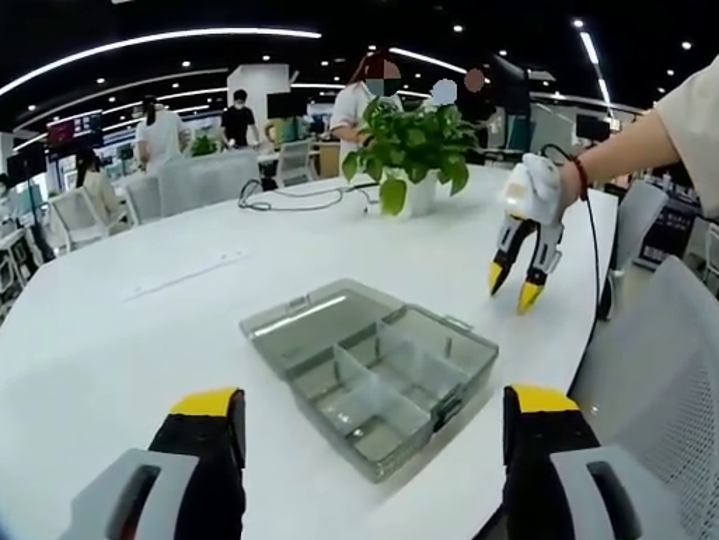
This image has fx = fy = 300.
true distance the point at [182, 456] to the box at pixel [477, 372] ... 21.8cm.
estimated depth of the point at [309, 32] ... 336.2cm.
nearer of the box at pixel [477, 372] and the point at [182, 456] ... The point at [182, 456].
the point at [618, 261] compared to the point at [351, 490], nearer ... The point at [351, 490].
the point at [177, 125] distance from lens ... 181.1cm.
3D dist the point at [444, 212] to the point at [618, 261] ... 83.6cm.
the point at [444, 212] depth ... 78.8cm.
spatial distance the point at [351, 490] to the point at [317, 227] ... 59.4cm.
